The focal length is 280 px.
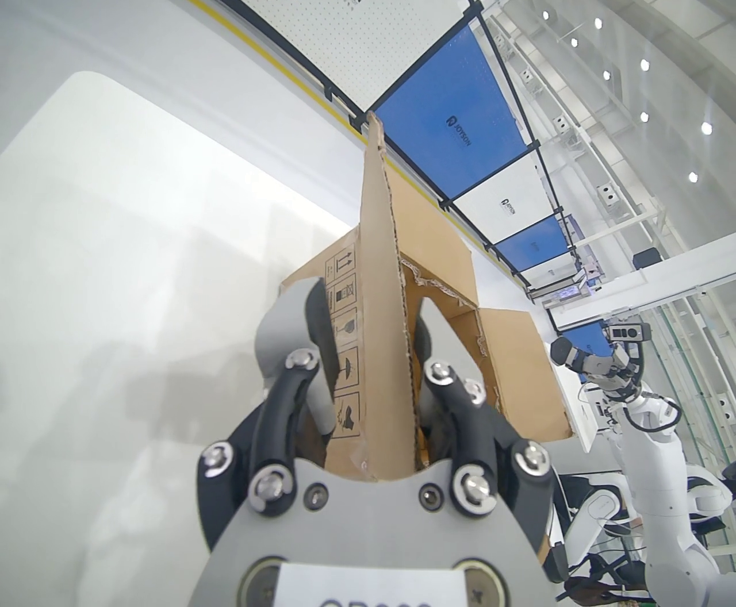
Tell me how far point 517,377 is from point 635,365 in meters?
0.28

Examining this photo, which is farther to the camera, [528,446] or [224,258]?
[224,258]

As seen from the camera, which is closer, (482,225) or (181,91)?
(181,91)

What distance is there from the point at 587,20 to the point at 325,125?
7.20 meters

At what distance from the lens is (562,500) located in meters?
1.65

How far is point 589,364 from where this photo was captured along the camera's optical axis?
0.53 m

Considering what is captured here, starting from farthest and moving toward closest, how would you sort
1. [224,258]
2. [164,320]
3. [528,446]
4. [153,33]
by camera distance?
[153,33], [224,258], [164,320], [528,446]

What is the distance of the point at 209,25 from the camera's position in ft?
4.43

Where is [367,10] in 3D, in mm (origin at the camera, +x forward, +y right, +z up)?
(1574, -53, 1808)

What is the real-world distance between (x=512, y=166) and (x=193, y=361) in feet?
11.06

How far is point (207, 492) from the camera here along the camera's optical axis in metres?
0.07

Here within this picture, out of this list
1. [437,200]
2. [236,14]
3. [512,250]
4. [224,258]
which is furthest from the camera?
[512,250]

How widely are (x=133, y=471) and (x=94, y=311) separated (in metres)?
0.14

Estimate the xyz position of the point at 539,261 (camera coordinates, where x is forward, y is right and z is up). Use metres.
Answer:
(4.683, 2.826, 0.730)

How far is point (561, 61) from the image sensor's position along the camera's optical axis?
5.39 m

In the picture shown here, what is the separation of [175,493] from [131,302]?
17.6cm

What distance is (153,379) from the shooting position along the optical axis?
24.1cm

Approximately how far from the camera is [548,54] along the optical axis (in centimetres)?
537.3

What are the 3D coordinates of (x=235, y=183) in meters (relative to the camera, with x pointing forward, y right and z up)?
(0.387, -0.202, 0.174)

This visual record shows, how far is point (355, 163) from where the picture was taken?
204.0 centimetres

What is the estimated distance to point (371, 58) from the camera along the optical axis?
6.029 feet

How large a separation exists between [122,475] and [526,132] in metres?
3.30
